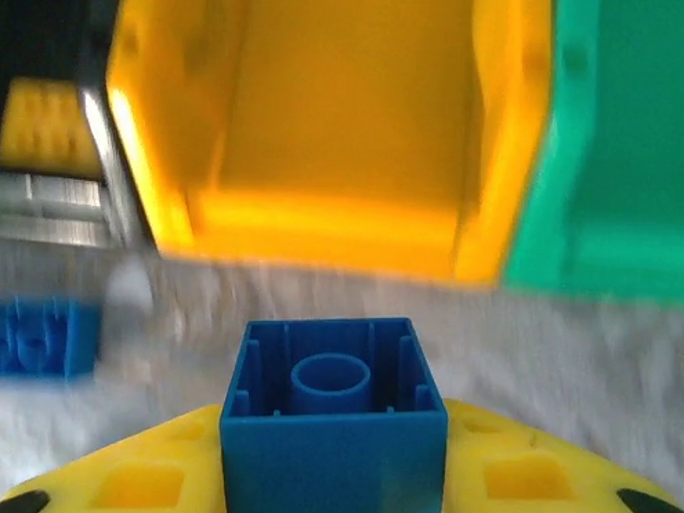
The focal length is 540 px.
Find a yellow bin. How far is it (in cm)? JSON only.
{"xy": [330, 60], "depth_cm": 22.8}
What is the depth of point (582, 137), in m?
0.139
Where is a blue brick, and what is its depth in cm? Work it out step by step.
Location: (333, 421)
Opposite edges: (221, 438), (445, 438)
Span in pixels = 445 − 221 = 224 px
Real span ≈ 3.1 cm
Distance = focal length × real span / span in pixels = 540 × 3.1 / 224 = 7.5 cm
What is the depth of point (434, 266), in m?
0.179
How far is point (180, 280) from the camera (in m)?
0.226
